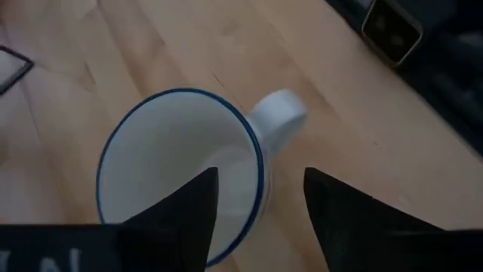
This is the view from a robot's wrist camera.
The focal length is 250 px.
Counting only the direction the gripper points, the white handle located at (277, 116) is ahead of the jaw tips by 2.2 centimeters.
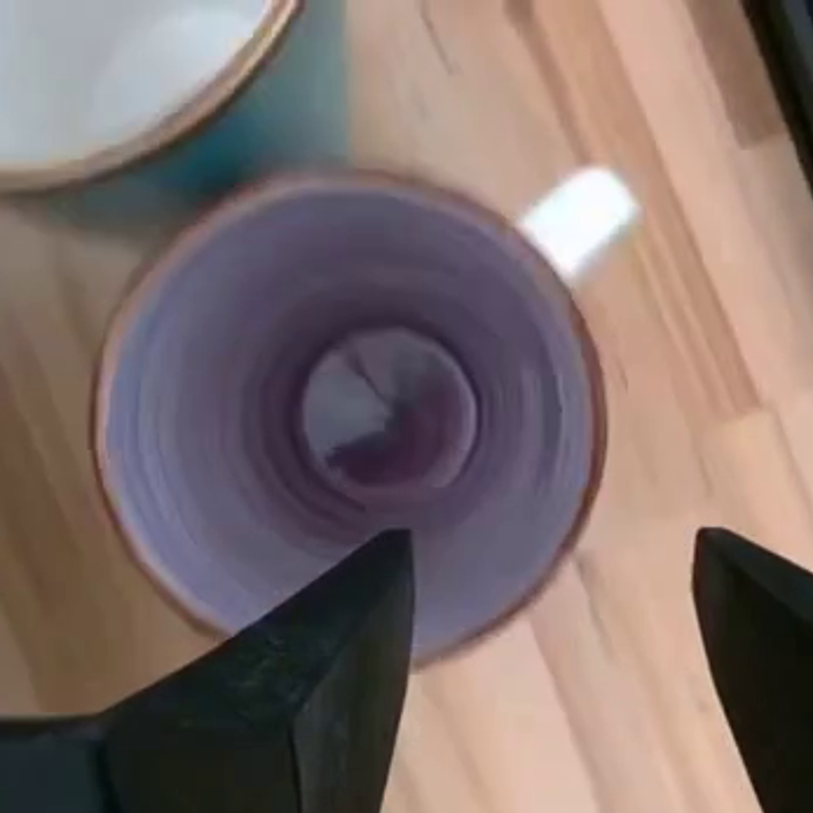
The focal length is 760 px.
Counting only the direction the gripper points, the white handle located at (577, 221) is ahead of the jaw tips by 14.5 centimeters.
